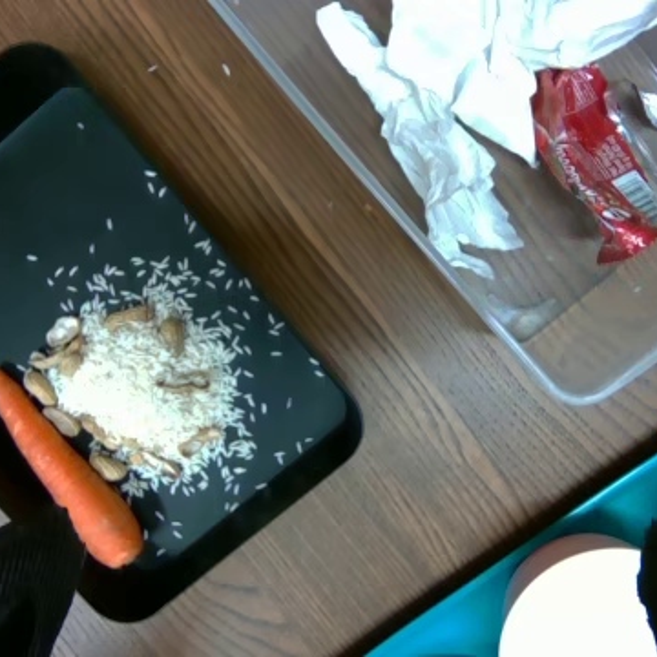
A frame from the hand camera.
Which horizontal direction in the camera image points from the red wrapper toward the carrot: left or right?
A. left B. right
A
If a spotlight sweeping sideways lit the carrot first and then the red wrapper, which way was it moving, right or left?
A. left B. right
B
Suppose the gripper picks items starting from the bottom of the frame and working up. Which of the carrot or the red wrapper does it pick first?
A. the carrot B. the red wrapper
A
